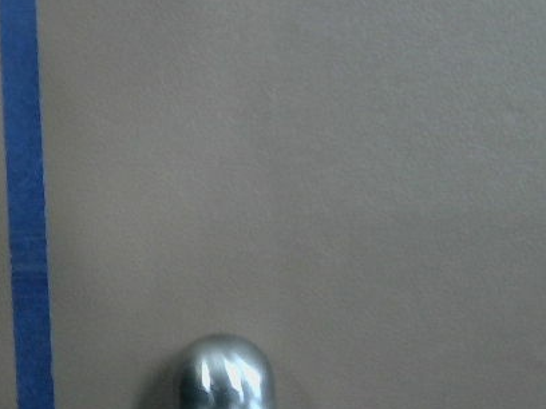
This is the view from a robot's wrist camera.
From the point at (101, 340), how far is the point at (181, 42), in mm? My estimate is 77 millimeters.
depth of the point at (181, 42)
Answer in mm. Depth: 150 millimeters.
Estimate, in the real 3D scene, the distance from the point at (352, 257) to the point at (454, 30). Answer in mm. Just about 60 millimeters.
Depth estimate for the point at (101, 340), please. Answer in mm. About 155 millimeters.
From the camera, how far is the point at (352, 257), in mm? I'd say 155 millimeters.
Estimate how far from the lens the point at (47, 282) is. Answer in mm. I'd estimate 154 millimeters.
How much is the distance from the point at (210, 241) to the point at (47, 282), in mm? It comes to 43 millimeters.
distance camera the point at (142, 67)
Answer in mm. Depth: 150 millimeters.
